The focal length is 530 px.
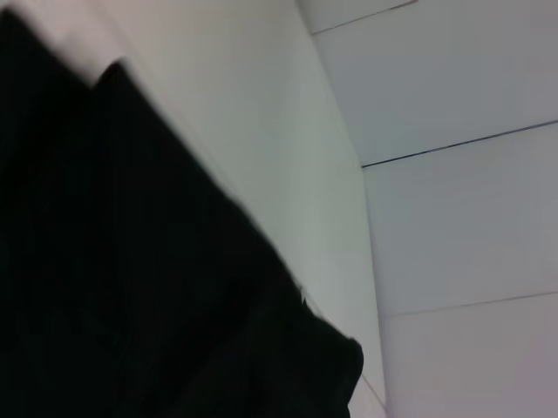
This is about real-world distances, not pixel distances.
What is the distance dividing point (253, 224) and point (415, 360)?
2.046ft

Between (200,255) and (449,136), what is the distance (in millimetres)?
937

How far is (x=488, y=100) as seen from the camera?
1.086 m

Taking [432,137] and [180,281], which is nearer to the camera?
[180,281]

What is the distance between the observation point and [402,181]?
119.5cm

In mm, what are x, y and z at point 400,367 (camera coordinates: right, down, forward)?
(233, 286, 978)

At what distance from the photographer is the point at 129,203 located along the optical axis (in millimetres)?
283

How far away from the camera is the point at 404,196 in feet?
3.847

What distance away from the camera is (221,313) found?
0.376m

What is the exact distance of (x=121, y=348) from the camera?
26.5 centimetres

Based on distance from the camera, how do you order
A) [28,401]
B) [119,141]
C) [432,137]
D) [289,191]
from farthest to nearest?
[432,137] > [289,191] > [119,141] > [28,401]

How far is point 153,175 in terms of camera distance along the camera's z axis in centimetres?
30.9

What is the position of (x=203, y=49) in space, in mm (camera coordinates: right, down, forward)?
(-61, -143, 469)

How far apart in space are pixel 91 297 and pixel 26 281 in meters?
0.038

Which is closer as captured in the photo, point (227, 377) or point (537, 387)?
point (227, 377)

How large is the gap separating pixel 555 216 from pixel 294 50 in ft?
1.948

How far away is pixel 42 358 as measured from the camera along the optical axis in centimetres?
21.7
